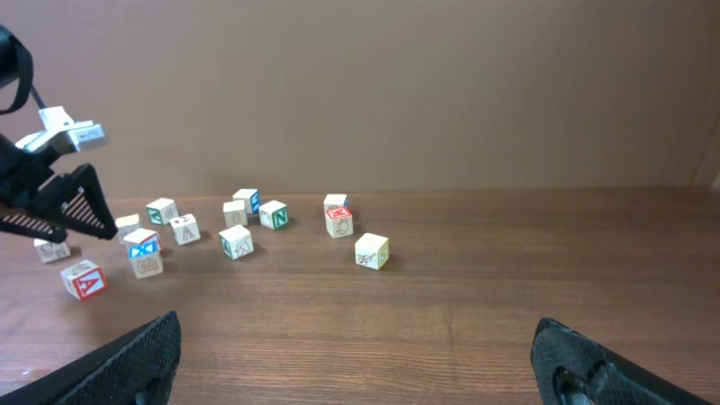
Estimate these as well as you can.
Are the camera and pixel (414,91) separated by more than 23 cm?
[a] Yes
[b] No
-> a
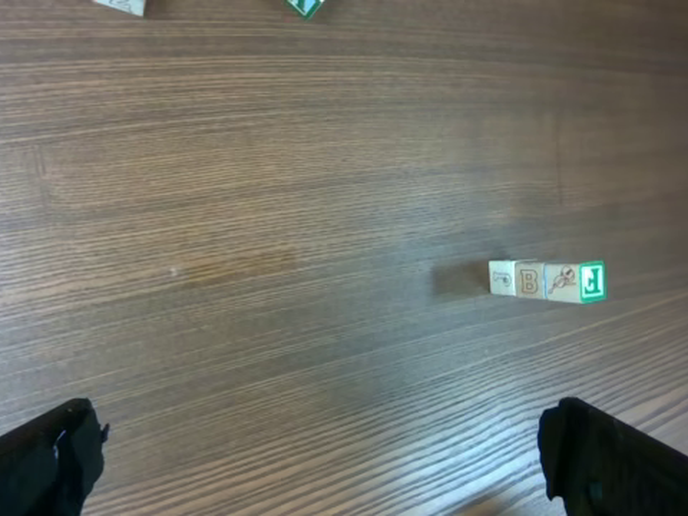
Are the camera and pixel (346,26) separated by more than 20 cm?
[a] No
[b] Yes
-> b
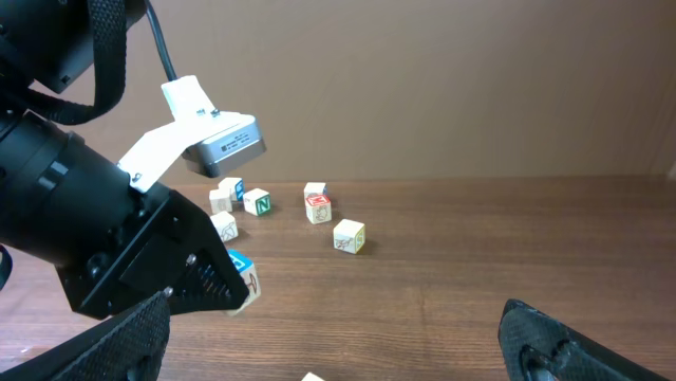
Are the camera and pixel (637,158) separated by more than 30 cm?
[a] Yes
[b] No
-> a
